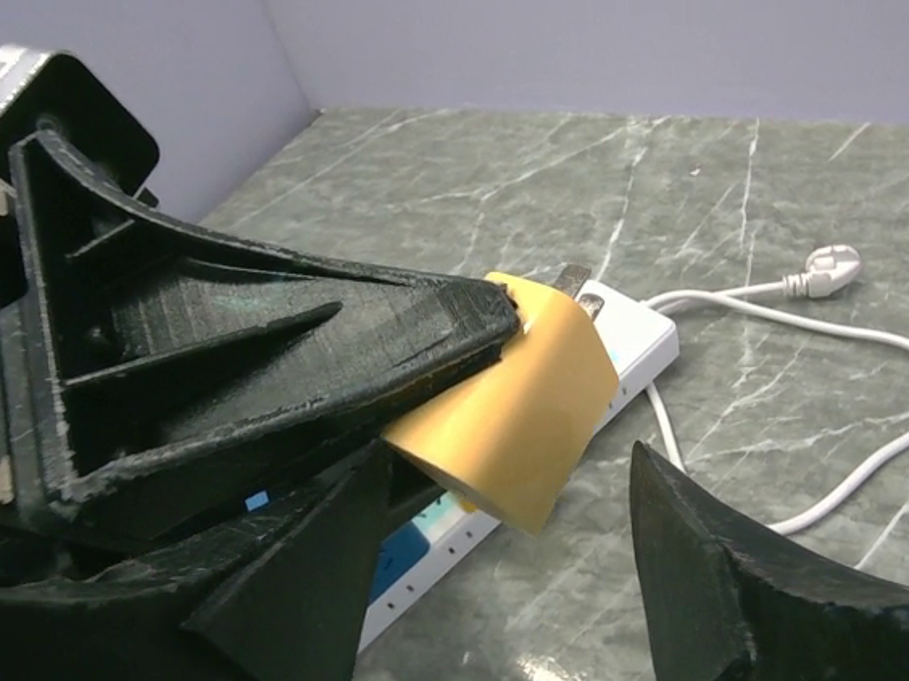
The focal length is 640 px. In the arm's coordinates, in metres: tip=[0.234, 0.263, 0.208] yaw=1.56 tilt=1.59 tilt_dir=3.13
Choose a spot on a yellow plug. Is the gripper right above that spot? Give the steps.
Yellow plug: pixel (503, 438)
Where the gripper would land: (505, 461)
Error right in the picture ≈ 0.008 m
Error up in the picture ≈ -0.013 m (measured in the arm's xy plane; from this camera angle, the point appears above the landing spot)
Picture right, in the arm's axes = (cos(yaw), sin(yaw)) = (cos(1.56), sin(1.56)) = (0.011, 1.000)
Picture up, in the arm's axes = (-sin(yaw), cos(yaw)) = (-1.000, 0.011)
Move = error right * picture right + error up * picture up = 0.008 * (0.011, 1.000) + (-0.013) * (-1.000, 0.011) = (0.013, 0.008) m
Goal = tip + move = (0.234, 0.263) + (0.013, 0.008) = (0.247, 0.271) m
Distance to move = sqrt(0.013^2 + 0.008^2) = 0.015 m
Lined up (within 0.02 m)? 0.015 < 0.02, so yes
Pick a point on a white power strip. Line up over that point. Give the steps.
White power strip: pixel (639, 337)
Where the gripper would land: (505, 461)
Error right in the picture ≈ 0.033 m
Error up in the picture ≈ 0.195 m
Picture right, in the arm's axes = (cos(yaw), sin(yaw)) = (cos(1.56), sin(1.56)) = (0.011, 1.000)
Picture up, in the arm's axes = (-sin(yaw), cos(yaw)) = (-1.000, 0.011)
Move = error right * picture right + error up * picture up = 0.033 * (0.011, 1.000) + 0.195 * (-1.000, 0.011) = (-0.195, 0.035) m
Goal = tip + move = (0.234, 0.263) + (-0.195, 0.035) = (0.039, 0.298) m
Distance to move = sqrt((-0.195)^2 + 0.035^2) = 0.198 m
Lined up before the move (within 0.02 m)? 0.198 >= 0.02, so no
